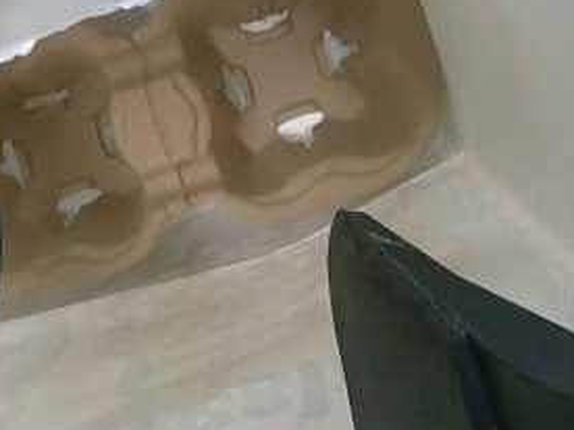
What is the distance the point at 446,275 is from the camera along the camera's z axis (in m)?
0.11

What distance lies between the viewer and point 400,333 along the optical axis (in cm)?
10.8

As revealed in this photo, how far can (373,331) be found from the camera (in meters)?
0.12

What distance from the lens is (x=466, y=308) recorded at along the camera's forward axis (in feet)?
0.33

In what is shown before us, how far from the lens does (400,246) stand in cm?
12.4
